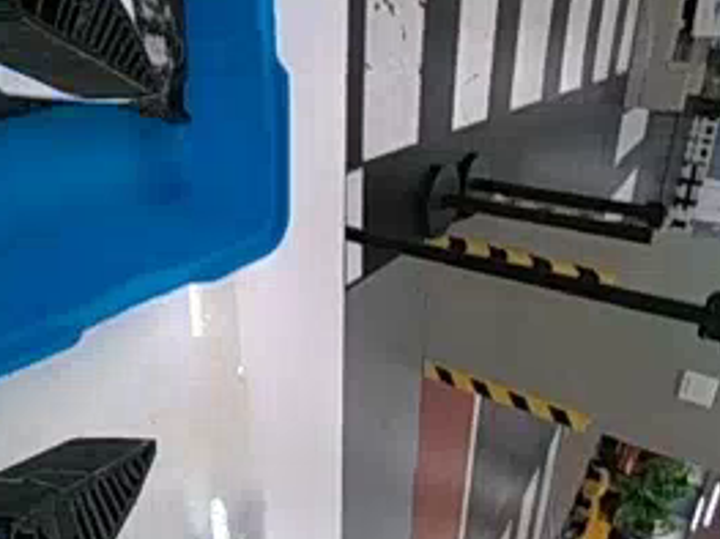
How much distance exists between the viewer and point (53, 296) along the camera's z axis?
295 millimetres

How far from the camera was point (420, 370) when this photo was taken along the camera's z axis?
291.6 cm

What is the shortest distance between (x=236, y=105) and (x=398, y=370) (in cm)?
240.9

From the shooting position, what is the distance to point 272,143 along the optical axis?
0.382 meters

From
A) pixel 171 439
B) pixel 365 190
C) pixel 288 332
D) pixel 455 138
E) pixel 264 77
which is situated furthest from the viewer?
pixel 455 138

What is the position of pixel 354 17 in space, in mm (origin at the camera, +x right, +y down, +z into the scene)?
(-17, -775, 1816)

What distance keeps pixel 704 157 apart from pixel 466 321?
8.350 metres

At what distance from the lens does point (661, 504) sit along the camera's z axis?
29.740ft

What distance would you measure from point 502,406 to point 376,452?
1981mm

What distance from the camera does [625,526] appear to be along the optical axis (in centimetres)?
911.2

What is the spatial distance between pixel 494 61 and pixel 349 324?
1527 mm

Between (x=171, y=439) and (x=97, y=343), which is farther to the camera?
(x=171, y=439)

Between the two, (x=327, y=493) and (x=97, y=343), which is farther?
(x=327, y=493)

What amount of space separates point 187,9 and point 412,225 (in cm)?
214.1

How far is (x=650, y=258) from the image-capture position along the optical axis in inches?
97.06

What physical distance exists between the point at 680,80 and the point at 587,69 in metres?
2.602

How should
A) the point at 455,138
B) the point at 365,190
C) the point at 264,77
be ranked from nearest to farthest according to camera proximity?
1. the point at 264,77
2. the point at 365,190
3. the point at 455,138

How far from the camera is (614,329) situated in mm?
2336

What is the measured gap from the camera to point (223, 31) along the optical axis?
1.193ft

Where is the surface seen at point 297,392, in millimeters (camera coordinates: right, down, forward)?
(-64, 125, 602)

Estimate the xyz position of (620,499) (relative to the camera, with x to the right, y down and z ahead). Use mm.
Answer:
(4083, 3622, 9189)

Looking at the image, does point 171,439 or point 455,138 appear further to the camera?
point 455,138

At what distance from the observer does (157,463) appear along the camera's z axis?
1.509ft
